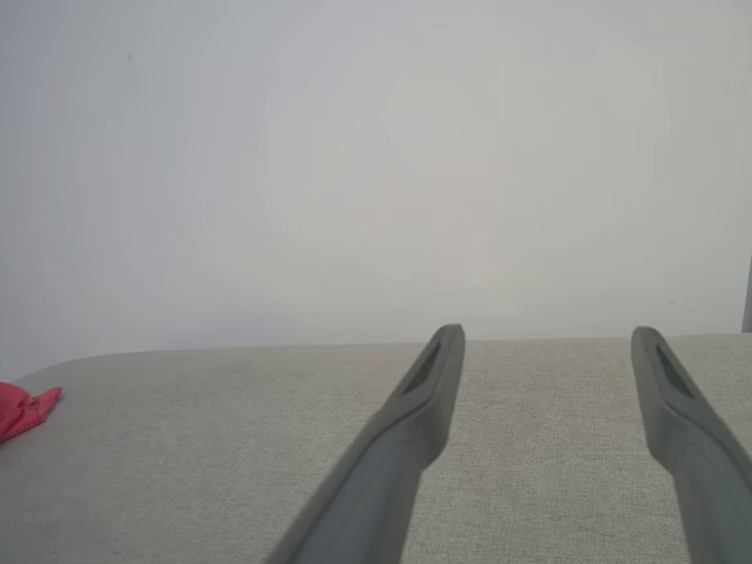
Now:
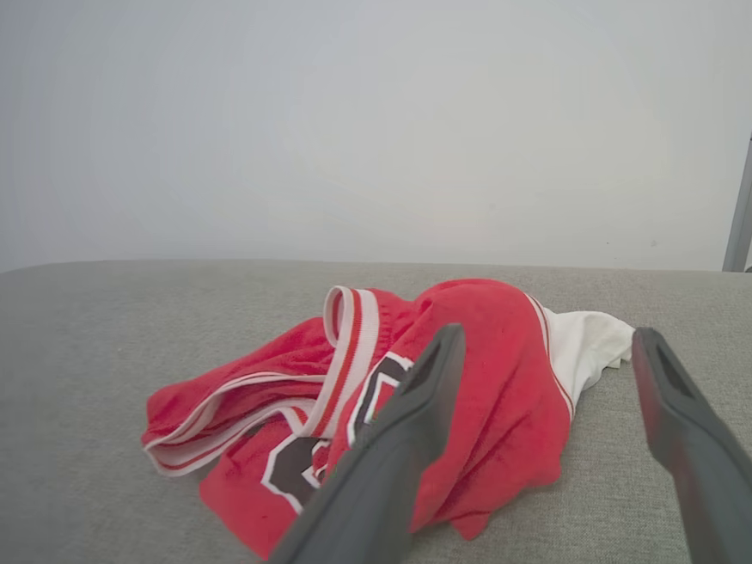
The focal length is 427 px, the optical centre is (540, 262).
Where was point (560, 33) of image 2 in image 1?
[566, 113]
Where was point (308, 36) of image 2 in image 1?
[327, 133]
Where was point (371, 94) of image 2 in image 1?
[389, 181]
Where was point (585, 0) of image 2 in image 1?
[587, 81]
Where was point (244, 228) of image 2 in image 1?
[270, 312]
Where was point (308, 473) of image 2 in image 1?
out of view
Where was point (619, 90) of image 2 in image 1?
[626, 160]
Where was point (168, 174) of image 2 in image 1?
[196, 267]
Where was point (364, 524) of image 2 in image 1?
on the gripper
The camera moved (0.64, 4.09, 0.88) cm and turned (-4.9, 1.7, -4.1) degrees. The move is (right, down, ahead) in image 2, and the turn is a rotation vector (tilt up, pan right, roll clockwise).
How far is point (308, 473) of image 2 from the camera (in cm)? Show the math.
Same point in image 1: out of view, so can't triangulate
Depth by eye ≈ 17.4 cm
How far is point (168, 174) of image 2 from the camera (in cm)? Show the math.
Same point in image 1: (196, 267)
Lens distortion: too large to triangulate
Depth by eye ≈ 56.8 cm
